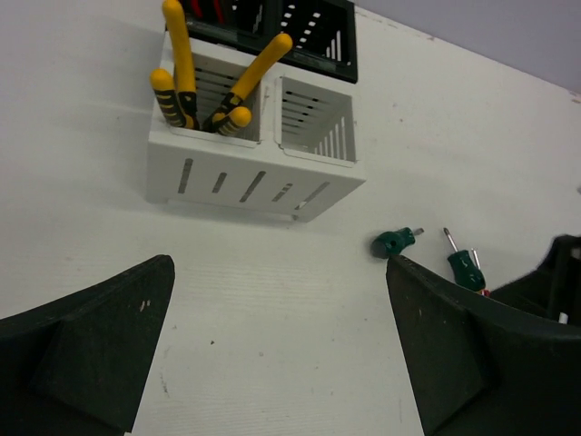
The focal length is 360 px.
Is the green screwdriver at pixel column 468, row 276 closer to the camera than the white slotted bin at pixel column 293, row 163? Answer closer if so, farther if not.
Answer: farther
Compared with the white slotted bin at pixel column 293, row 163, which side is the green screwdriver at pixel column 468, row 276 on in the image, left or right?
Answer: right
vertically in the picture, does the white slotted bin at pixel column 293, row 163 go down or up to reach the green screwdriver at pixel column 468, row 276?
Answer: down
